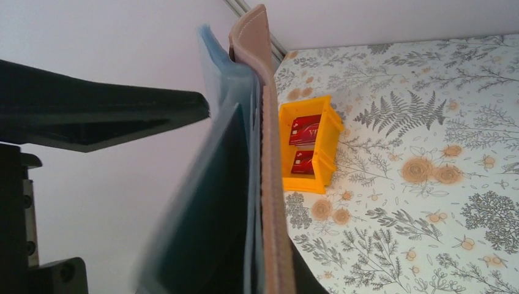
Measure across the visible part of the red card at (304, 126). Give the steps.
Real size: about 6.2 cm
Opposite edges: (301, 144), (307, 116)
Apparent size = sqrt((307 - 301)^2 + (144 - 116)^2) = 29 px
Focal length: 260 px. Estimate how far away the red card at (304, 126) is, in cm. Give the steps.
Depth = focal length * real size / apparent size = 260 * 6.2 / 29 = 55.6 cm
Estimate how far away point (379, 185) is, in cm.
43.9
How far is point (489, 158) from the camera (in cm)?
36.0
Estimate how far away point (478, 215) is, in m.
0.34
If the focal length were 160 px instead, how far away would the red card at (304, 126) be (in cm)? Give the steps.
Depth = focal length * real size / apparent size = 160 * 6.2 / 29 = 34.2 cm
